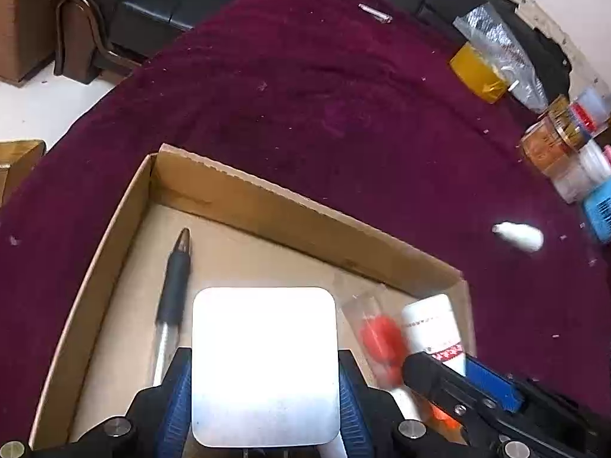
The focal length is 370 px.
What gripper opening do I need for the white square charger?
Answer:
Maybe 43 millimetres.
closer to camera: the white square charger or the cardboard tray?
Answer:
The nearer one is the white square charger.
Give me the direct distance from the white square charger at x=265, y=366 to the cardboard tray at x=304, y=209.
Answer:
Around 105 millimetres, point to point.
